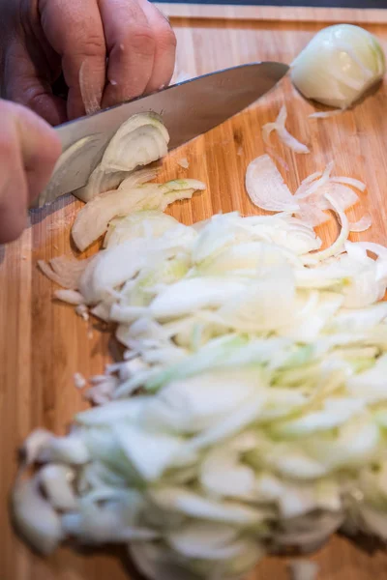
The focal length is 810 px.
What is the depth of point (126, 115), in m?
0.495
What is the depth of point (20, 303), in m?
0.480
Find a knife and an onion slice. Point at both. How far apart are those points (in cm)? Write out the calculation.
Knife: at (174, 112), depth: about 52.3 cm
Onion slice: at (268, 187), depth: about 53.8 cm
Gap across the image: about 7.7 cm
Depth gap = 53.8 - 52.3 = 1.5 cm
Total distance = sqrt(gap across the image^2 + depth gap^2) = sqrt(7.7^2 + 1.5^2) = 7.8 cm
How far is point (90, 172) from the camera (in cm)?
50.5
